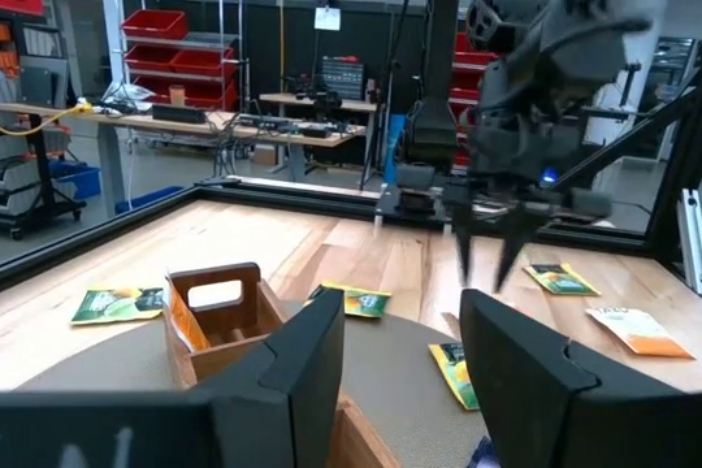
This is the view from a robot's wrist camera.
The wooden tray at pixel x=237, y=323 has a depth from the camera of 33.9 cm.
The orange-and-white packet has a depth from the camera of 41.8 cm.
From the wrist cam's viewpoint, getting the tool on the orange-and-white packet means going down.
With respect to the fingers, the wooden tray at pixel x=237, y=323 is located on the left.
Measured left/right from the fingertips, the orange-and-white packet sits 25.9 cm to the right.
